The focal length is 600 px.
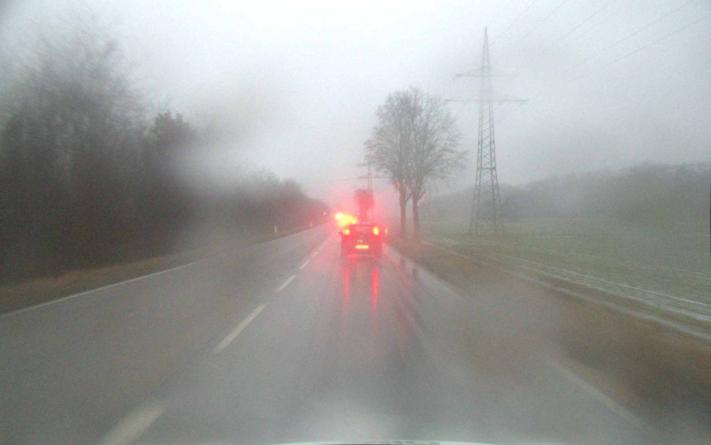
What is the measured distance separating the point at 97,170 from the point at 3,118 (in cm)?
392

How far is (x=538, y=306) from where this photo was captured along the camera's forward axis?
36.0 ft

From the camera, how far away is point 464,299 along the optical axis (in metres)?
12.4

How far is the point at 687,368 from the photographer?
626 centimetres

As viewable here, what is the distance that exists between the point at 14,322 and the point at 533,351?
7704 mm

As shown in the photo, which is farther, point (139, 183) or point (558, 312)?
point (139, 183)

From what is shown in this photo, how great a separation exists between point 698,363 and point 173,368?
19.0ft

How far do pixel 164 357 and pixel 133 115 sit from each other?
22.5 meters

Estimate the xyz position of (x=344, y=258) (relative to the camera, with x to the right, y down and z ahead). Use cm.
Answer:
(-65, 144, 2290)

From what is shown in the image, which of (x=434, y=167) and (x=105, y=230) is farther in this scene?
(x=434, y=167)

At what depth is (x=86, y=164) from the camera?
24101mm

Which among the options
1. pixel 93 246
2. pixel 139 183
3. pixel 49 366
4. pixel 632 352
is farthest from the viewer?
pixel 139 183

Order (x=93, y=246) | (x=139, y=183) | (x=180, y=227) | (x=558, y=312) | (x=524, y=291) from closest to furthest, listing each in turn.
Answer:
(x=558, y=312) → (x=524, y=291) → (x=93, y=246) → (x=139, y=183) → (x=180, y=227)

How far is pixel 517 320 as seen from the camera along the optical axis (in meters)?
9.77

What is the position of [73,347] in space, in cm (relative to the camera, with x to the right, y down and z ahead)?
(-346, 147, 719)

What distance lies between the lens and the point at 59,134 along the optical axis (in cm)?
2555

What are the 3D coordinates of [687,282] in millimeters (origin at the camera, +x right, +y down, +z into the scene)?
(16428, 3062, 30155)

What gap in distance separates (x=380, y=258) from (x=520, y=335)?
47.3 ft

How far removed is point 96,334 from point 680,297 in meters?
23.4

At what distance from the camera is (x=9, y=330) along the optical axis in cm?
841

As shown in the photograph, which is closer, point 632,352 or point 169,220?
point 632,352

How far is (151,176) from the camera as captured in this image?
32206 millimetres

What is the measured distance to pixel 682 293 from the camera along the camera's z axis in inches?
1029
